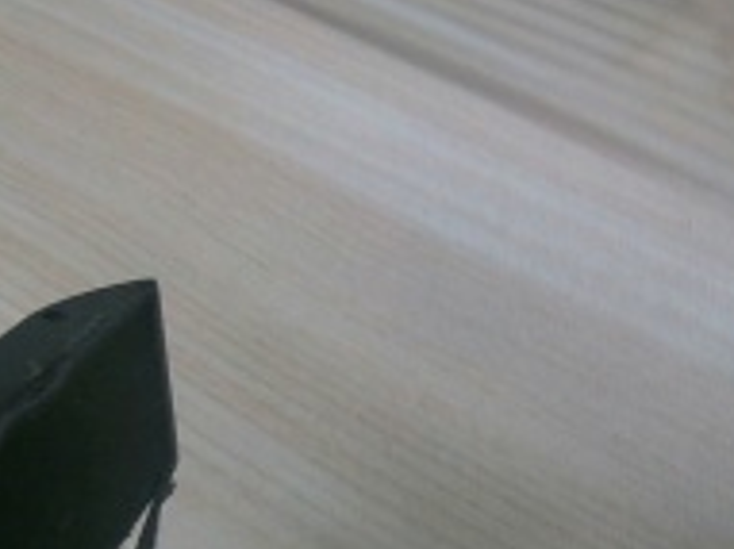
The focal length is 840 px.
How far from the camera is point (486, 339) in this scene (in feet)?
0.458

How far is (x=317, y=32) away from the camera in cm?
18.0

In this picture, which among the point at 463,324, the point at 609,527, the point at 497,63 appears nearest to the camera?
the point at 609,527

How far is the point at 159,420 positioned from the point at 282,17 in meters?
0.121

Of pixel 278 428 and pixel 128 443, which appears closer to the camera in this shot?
pixel 128 443

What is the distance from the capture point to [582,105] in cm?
15.9

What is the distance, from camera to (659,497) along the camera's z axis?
0.122m

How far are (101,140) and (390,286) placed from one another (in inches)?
2.72

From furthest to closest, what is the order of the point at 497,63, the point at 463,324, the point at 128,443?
the point at 497,63 > the point at 463,324 > the point at 128,443

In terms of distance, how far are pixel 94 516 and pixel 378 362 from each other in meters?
0.071

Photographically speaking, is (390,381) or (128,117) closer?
(390,381)

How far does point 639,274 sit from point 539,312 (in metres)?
0.019

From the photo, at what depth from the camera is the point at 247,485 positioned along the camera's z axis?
136 mm

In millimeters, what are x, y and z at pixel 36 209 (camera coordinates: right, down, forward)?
(-62, -13, 170)

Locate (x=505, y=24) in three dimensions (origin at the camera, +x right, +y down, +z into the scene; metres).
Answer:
(0.029, -0.053, 0.172)

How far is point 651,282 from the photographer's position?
13.9 centimetres

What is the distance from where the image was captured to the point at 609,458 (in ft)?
0.415

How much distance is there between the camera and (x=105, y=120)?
7.00 inches

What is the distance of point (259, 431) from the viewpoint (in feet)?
0.460

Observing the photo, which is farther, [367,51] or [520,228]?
[367,51]

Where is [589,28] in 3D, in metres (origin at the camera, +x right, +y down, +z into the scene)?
(0.046, -0.051, 0.168)
